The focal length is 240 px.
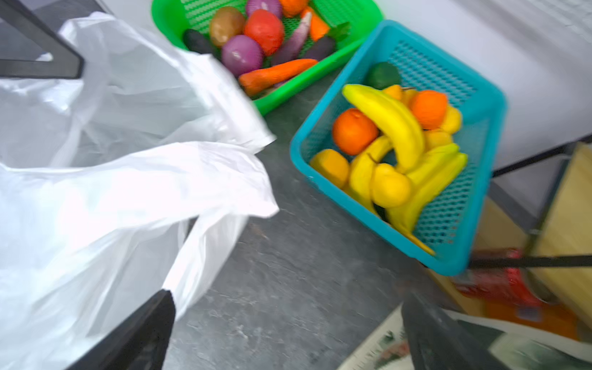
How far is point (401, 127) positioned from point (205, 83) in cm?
26.5

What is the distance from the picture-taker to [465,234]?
0.33 m

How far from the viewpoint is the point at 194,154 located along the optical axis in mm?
165

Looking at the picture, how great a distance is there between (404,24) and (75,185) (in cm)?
56.2

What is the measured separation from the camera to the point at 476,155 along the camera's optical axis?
394 millimetres

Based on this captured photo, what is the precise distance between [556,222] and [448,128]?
22.8 cm

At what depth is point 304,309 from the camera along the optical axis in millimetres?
364

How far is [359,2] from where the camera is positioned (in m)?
0.46

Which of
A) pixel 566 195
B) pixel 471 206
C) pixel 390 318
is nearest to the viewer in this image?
pixel 566 195

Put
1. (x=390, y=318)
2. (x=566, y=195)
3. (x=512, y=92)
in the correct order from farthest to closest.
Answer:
(x=512, y=92) → (x=390, y=318) → (x=566, y=195)

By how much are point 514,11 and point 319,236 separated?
1.429 feet

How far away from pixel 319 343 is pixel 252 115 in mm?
309

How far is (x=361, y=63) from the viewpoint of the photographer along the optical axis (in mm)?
409

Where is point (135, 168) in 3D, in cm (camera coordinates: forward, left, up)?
(15.7, 10.7, 1.1)

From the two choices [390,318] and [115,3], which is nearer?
[390,318]

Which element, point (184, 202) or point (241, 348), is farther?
point (241, 348)

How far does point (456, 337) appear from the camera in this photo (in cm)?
7.3

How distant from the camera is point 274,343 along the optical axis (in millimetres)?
344

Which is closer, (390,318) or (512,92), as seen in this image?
(390,318)

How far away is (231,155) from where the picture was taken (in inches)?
6.85

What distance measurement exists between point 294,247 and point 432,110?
12.56 inches

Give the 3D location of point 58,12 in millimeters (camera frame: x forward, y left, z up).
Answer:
(426, 460, 312)

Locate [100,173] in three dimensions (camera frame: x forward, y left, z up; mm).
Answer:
(155, 130, 8)
